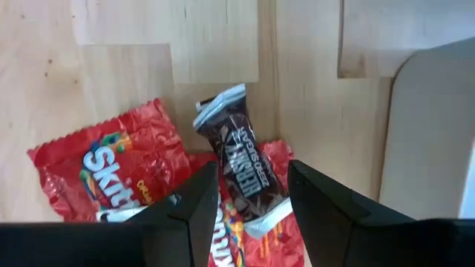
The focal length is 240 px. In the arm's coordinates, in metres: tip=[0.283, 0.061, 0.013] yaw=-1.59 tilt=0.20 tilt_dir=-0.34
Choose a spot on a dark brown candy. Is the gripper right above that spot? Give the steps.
Dark brown candy: at (241, 151)
Spot straight below the gripper: (257, 167)
Offset right in the image ~ -0.007 m
Offset up in the image ~ 0.008 m
Image right, in the arm's axes = (cos(yaw), sin(yaw)) = (cos(-1.59), sin(-1.59)) = (-0.019, -1.000)
Image up, in the arm's axes = (-sin(yaw), cos(yaw)) = (1.000, -0.019)
Move = offset right * image right + offset up * image up = -0.007 * (-0.019, -1.000) + 0.008 * (1.000, -0.019) = (0.008, 0.007) m
Goal = tip + move = (0.283, 0.061) + (0.008, 0.007) = (0.291, 0.068) m
Distance to move = sqrt(0.008**2 + 0.007**2) = 0.011 m
Lined up (within 0.02 m)? 0.011 < 0.02, so yes
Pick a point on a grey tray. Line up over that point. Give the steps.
Grey tray: at (430, 126)
Spot straight below the gripper: (257, 167)
Offset right in the image ~ 0.081 m
Offset up in the image ~ 0.021 m
Image right, in the arm's axes = (cos(yaw), sin(yaw)) = (cos(-1.59), sin(-1.59)) = (-0.019, -1.000)
Image up, in the arm's axes = (-sin(yaw), cos(yaw)) = (1.000, -0.019)
Move = offset right * image right + offset up * image up = 0.081 * (-0.019, -1.000) + 0.021 * (1.000, -0.019) = (0.019, -0.081) m
Goal = tip + move = (0.283, 0.061) + (0.019, -0.081) = (0.302, -0.020) m
Distance to move = sqrt(0.019**2 + (-0.081)**2) = 0.083 m
Lined up already (within 0.02 m)? 0.083 >= 0.02, so no
